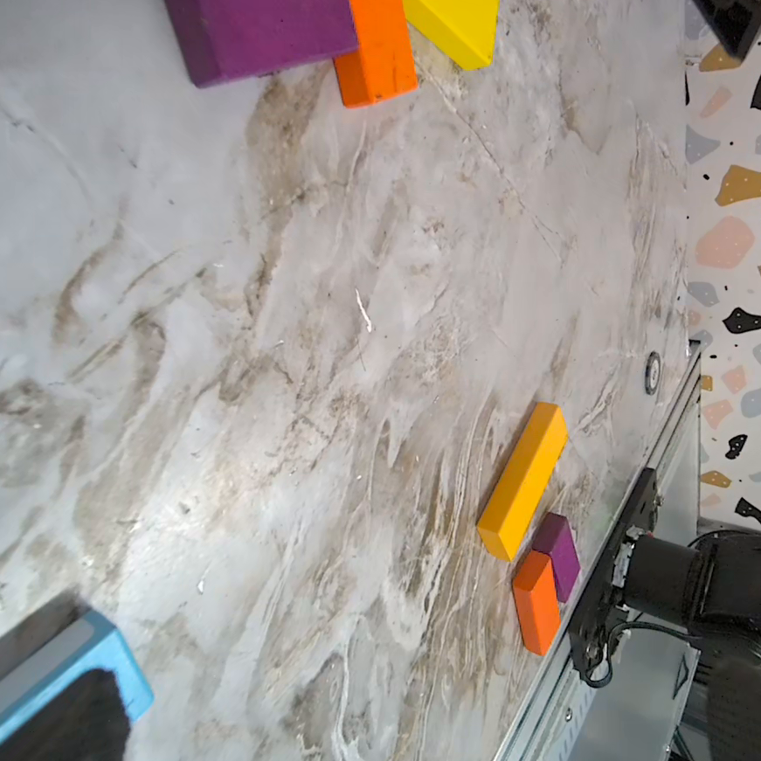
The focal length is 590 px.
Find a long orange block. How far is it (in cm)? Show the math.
Position in the image: (534, 582)
Opposite edges: (527, 553), (546, 652)
Span in pixels = sqrt((546 - 527)^2 + (652 - 553)^2) = 101 px
Actual span: about 6.7 cm
Distance from the camera = focal length * actual span / span in pixels = 590 * 6.7 / 101 = 39.1 cm
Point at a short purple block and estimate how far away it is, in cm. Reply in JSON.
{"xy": [260, 6], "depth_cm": 16.8}
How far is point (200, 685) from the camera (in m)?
0.194
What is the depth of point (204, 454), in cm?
18.5
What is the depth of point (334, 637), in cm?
24.4
